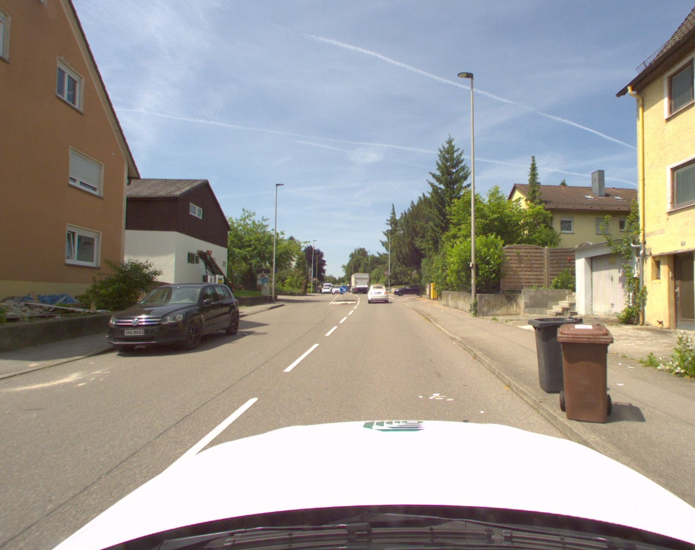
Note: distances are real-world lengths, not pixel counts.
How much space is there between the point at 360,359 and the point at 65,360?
612 centimetres

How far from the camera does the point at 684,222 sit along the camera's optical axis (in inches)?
329

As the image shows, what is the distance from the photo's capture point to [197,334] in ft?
31.4

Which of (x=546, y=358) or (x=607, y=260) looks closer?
(x=546, y=358)

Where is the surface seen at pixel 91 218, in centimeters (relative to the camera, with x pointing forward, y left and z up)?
(1571, 984, 215)

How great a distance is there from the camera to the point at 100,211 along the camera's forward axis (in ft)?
53.3

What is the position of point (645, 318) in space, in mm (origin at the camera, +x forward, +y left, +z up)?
(9472, -8470, -1219)

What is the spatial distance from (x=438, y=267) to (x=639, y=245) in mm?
17357

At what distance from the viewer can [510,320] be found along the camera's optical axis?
12314 mm

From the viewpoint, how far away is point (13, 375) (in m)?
7.11

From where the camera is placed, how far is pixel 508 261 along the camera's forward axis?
1476 centimetres

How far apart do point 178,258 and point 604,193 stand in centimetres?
3419

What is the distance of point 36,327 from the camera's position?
9373mm

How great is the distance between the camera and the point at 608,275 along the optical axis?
11626 mm

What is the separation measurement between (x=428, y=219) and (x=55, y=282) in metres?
25.9

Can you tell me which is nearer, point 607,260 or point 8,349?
point 8,349

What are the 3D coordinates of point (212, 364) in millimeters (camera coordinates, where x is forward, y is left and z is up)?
(7466, 2555, -1726)

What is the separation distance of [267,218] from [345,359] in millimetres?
28688

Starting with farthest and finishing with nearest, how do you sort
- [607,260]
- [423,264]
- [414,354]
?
[423,264], [607,260], [414,354]

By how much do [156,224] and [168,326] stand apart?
17165 mm

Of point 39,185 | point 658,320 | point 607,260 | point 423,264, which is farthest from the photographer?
point 423,264

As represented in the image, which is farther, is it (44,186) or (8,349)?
(44,186)

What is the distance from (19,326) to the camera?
8.95m
